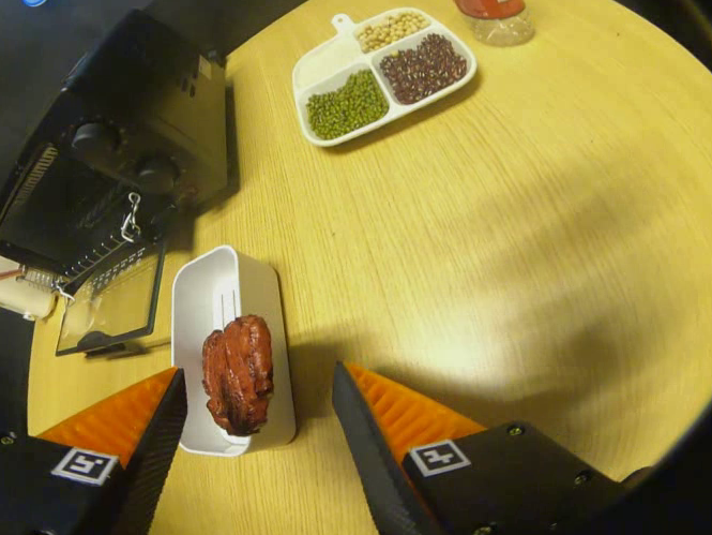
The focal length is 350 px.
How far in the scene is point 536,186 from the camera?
0.566 ft

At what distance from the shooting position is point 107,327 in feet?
0.995

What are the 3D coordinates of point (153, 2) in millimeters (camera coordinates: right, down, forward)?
(-236, -404, 265)

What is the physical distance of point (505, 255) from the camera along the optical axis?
0.571ft

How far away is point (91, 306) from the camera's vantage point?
347 millimetres

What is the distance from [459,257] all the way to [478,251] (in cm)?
1.1

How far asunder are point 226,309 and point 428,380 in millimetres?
155

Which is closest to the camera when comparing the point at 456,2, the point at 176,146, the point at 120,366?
the point at 456,2

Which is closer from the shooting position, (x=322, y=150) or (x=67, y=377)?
(x=322, y=150)

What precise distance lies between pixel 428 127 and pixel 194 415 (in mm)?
274

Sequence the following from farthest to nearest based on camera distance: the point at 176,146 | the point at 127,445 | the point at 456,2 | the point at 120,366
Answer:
1. the point at 120,366
2. the point at 176,146
3. the point at 456,2
4. the point at 127,445

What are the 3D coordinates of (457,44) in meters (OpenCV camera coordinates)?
(0.093, -0.178, 0.199)

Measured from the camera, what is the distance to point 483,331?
0.169 metres

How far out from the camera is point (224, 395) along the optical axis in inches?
5.37

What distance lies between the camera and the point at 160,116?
21.9 cm

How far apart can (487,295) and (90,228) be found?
53.6 centimetres

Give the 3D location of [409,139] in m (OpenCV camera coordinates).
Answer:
(0.042, -0.096, 0.221)

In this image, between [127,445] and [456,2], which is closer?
[127,445]

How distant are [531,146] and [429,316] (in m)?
0.128

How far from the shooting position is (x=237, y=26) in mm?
351

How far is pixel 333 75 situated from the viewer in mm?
256

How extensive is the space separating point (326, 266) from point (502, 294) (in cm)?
11.6

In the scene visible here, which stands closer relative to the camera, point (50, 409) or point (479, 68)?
point (479, 68)
